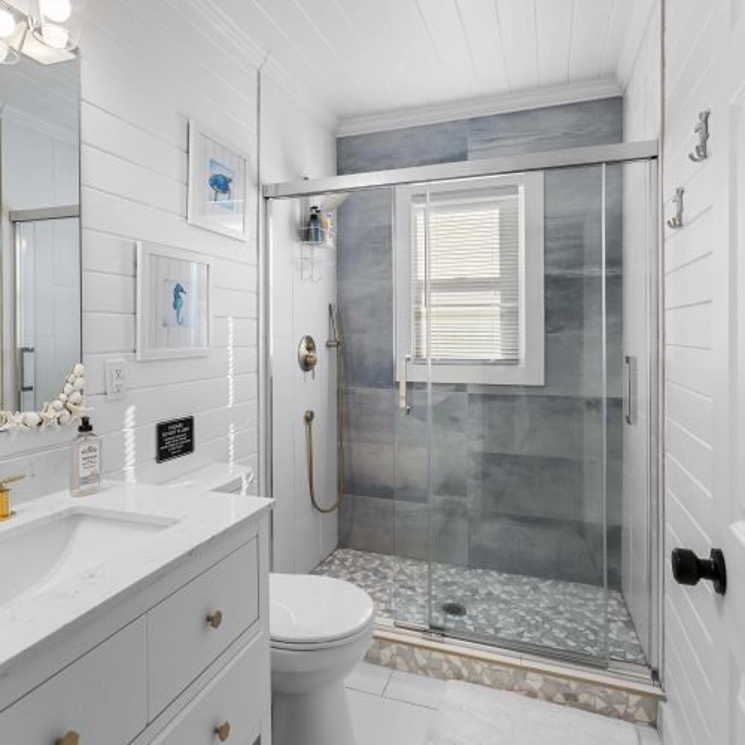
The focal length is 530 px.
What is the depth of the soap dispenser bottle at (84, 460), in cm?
134.6
